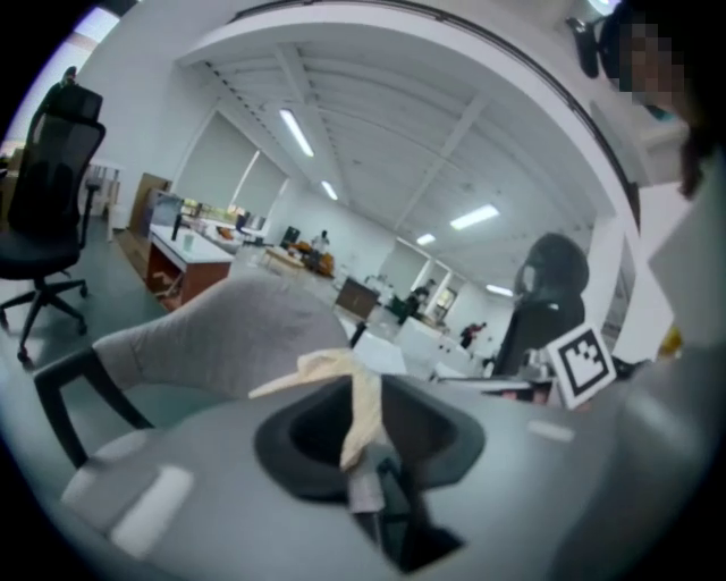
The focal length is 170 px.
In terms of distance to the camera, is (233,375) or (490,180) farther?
(490,180)

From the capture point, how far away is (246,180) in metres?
3.360

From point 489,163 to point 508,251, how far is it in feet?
7.249

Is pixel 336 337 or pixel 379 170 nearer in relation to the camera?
pixel 336 337

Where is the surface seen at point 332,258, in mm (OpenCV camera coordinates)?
(-969, -1040, 5341)

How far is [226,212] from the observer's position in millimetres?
3359

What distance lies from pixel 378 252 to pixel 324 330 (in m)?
5.190

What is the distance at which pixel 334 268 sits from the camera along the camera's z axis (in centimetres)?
538.8

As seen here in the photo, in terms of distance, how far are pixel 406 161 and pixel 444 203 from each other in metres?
1.104

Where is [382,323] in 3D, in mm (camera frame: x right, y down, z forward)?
(505, 863, 4330)

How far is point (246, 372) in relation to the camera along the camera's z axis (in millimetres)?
271

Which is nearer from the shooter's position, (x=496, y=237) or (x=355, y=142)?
(x=355, y=142)

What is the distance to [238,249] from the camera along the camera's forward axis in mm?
3638

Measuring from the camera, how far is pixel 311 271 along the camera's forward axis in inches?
206.82

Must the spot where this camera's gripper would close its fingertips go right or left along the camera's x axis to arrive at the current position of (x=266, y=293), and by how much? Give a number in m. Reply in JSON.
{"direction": "left", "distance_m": 0.180}

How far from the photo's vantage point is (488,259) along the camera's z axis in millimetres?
3818

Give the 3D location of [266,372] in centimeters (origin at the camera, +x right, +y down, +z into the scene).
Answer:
(-18.3, 15.5, 27.7)

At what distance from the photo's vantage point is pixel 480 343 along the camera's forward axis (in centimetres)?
524.2

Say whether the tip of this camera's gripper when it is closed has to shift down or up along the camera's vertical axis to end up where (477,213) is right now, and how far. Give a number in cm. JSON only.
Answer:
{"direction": "up", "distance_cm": 110.6}

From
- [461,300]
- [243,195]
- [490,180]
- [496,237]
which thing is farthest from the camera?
[461,300]

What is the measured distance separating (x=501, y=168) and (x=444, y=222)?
232.1cm

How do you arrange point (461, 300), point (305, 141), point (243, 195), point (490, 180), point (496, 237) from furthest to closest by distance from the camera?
point (461, 300) > point (243, 195) > point (496, 237) > point (305, 141) > point (490, 180)

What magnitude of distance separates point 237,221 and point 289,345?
4807 millimetres

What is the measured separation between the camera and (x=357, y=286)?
326.7 cm

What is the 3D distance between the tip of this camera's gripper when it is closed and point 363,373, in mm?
160

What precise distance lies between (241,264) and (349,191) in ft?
11.964

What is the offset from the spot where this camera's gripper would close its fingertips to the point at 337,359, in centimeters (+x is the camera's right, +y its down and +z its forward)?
(-4.8, 5.2, 14.1)
